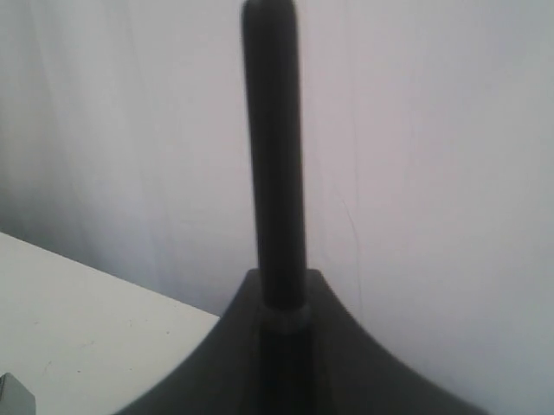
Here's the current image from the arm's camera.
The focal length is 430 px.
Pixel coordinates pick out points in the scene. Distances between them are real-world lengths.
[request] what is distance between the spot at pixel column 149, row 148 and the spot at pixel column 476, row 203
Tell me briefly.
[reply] About 443 millimeters apart.
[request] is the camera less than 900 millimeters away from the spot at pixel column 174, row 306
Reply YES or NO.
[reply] YES
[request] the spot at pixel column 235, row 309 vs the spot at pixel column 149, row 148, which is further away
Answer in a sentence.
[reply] My answer is the spot at pixel column 149, row 148.
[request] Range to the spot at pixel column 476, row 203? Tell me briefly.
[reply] Approximately 378 millimeters.
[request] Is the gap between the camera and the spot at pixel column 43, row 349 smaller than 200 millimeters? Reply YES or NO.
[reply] NO
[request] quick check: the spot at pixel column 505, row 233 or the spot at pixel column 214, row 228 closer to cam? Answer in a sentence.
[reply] That would be the spot at pixel column 505, row 233.
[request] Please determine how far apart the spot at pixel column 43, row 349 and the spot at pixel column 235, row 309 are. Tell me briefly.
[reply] Around 463 millimeters, point to point.
